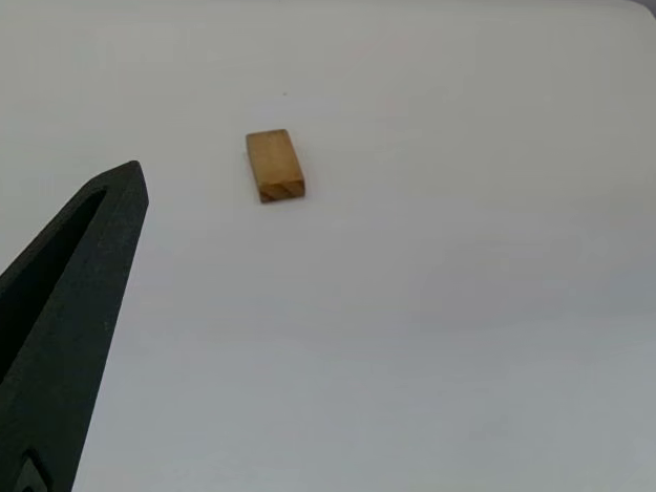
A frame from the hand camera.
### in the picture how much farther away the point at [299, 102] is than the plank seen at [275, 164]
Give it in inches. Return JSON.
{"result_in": 3.2}

